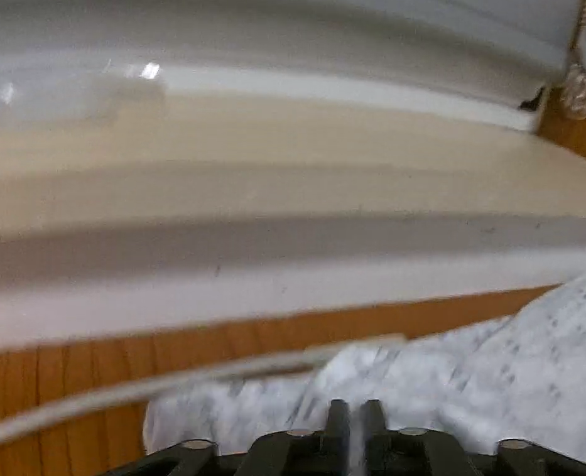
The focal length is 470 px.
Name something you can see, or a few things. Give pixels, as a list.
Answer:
- white cable [34, 421]
- beige window sill [285, 170]
- white eyelet garment [568, 358]

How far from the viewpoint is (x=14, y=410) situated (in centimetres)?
19.6

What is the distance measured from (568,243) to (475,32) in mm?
200

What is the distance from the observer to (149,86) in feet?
0.84

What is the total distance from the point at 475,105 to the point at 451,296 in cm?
17.0

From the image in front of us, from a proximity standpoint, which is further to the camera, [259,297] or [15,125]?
[259,297]

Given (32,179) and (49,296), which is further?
(49,296)

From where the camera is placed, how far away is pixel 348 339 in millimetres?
279

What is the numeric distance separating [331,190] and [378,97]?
162mm

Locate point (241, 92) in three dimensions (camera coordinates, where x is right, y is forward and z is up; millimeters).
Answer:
(-36, 302, 96)

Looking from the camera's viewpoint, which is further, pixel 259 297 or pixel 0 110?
pixel 259 297

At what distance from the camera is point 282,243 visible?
0.27 m

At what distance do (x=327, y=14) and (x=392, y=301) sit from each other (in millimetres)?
199

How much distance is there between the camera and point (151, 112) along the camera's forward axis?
9.66 inches

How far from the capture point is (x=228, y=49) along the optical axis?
0.28m

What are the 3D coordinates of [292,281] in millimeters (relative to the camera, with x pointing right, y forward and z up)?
(0, 285, -26)

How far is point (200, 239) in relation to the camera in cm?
25.2

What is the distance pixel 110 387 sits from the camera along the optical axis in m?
0.22
